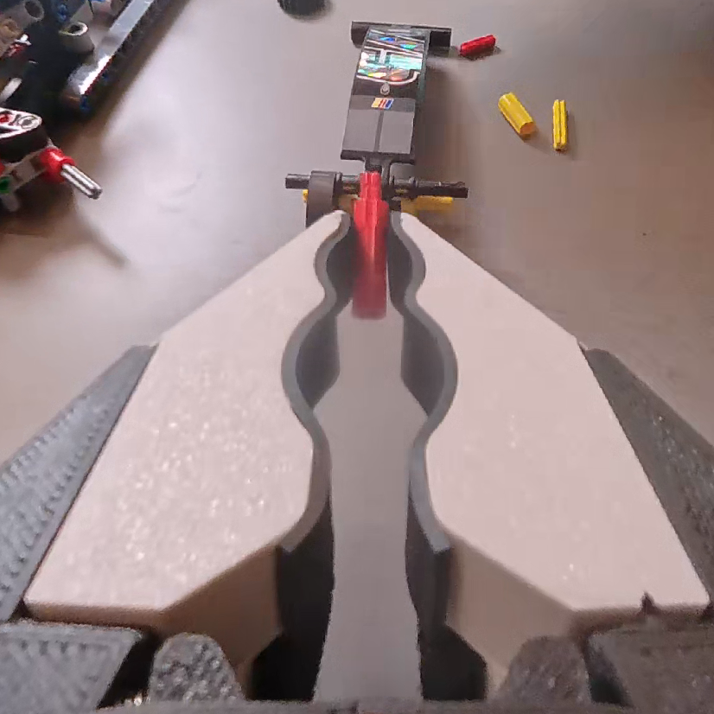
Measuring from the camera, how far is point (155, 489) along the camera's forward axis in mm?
78

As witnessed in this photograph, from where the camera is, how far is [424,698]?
159 mm

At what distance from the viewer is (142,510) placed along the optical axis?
76mm

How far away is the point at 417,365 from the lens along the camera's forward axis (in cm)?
10.9

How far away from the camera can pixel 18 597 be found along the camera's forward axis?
0.07 meters

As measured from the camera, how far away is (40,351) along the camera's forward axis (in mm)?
199

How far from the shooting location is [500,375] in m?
0.09

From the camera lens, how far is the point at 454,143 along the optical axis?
0.24 metres
